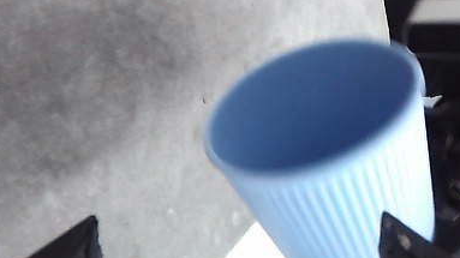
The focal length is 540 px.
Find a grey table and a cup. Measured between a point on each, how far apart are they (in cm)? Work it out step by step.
Grey table: pixel (79, 54), depth ≈ 34.0 cm
Cup: pixel (327, 174), depth ≈ 15.0 cm
Offset in the image plane ≈ 13.3 cm
Depth offset = 34.0 - 15.0 = 19.0 cm
Total distance = sqrt(offset in the image plane^2 + depth offset^2) = sqrt(13.3^2 + 19.0^2) = 23.2 cm
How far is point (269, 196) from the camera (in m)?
0.160
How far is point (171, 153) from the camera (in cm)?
40.4
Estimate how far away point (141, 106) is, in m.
0.381
